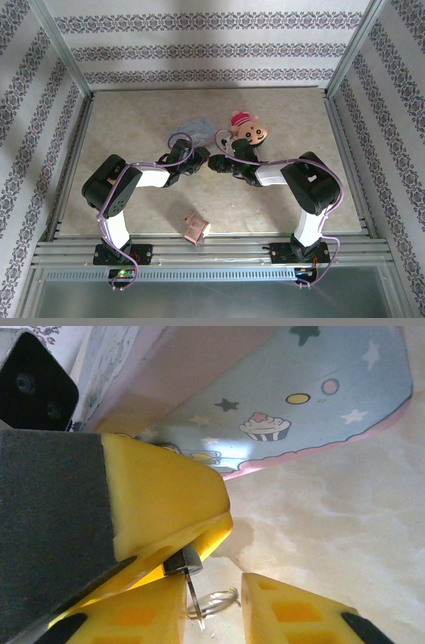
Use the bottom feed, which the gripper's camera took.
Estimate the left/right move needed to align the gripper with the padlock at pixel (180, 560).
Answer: 1.1 centimeters left
